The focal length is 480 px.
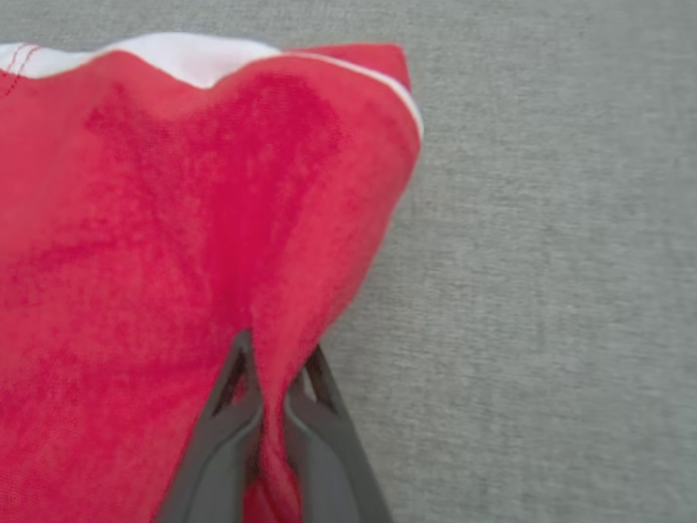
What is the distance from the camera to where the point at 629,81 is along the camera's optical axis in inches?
6.83

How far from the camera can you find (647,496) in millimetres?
115

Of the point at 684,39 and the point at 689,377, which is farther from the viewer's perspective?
the point at 684,39

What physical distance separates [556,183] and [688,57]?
0.07 m

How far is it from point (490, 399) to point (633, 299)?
4.7cm

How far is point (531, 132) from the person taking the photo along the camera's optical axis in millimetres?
161

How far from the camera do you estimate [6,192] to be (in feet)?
0.44

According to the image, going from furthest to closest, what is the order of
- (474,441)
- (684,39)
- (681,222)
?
(684,39), (681,222), (474,441)

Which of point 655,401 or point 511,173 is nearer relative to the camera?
point 655,401

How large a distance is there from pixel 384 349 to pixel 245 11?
0.14 metres

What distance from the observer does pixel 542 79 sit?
0.17m

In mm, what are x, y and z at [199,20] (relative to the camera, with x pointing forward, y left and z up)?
(187, 58, 94)

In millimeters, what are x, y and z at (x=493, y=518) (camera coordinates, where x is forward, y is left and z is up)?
(110, -32, -58)

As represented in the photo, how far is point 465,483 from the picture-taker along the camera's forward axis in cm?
11.3

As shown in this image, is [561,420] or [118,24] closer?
[561,420]

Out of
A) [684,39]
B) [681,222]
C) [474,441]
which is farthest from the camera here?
[684,39]

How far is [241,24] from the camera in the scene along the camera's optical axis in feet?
0.61

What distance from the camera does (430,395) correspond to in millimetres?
121

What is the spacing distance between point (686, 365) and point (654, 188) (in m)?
0.05

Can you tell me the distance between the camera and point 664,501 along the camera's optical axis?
0.12 metres

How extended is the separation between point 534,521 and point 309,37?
166 millimetres

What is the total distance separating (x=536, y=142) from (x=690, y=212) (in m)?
0.04

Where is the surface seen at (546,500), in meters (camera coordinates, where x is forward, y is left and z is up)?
(0.113, -0.044, -0.054)
